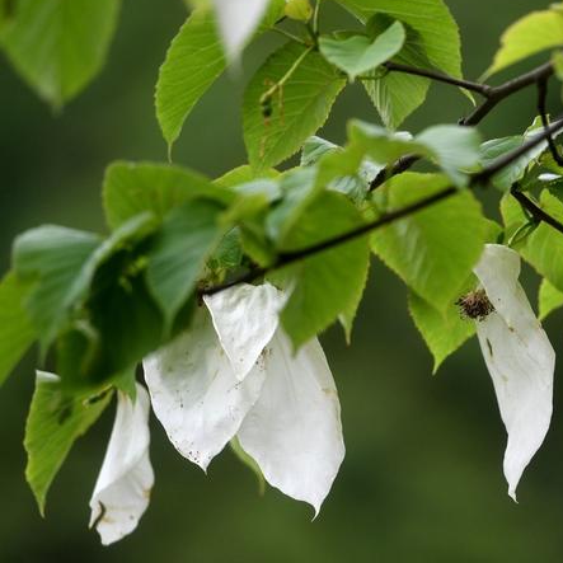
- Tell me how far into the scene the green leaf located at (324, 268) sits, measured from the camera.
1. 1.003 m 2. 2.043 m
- 1. 1.003 m
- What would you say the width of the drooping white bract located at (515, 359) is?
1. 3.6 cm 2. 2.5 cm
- 1. 3.6 cm
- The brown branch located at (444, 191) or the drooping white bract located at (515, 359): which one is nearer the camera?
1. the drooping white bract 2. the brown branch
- 2. the brown branch
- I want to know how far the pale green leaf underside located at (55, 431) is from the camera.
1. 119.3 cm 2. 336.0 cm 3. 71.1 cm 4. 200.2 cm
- 1. 119.3 cm
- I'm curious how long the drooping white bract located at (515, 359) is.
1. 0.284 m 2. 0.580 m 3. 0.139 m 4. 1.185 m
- 3. 0.139 m
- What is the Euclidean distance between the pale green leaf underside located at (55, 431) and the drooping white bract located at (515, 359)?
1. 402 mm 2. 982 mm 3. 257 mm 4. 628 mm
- 3. 257 mm
